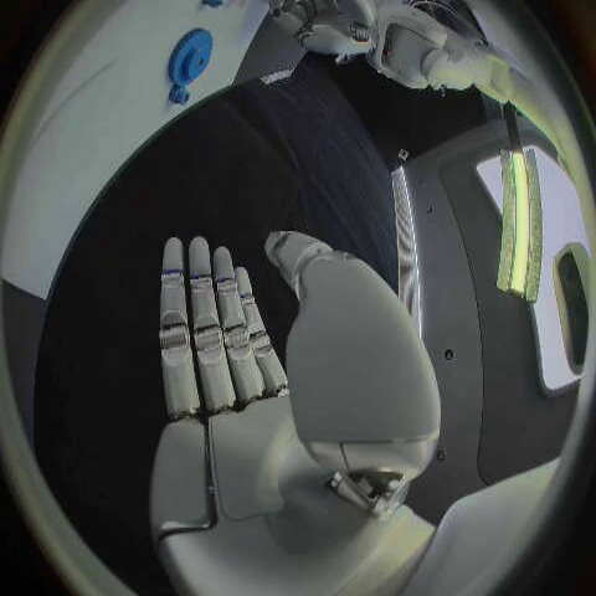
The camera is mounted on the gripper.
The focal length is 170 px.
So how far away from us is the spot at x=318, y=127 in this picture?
102.9 centimetres

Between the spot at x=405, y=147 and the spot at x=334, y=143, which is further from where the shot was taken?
The spot at x=405, y=147

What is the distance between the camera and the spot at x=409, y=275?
166.6 centimetres

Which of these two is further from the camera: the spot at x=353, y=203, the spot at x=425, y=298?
The spot at x=425, y=298

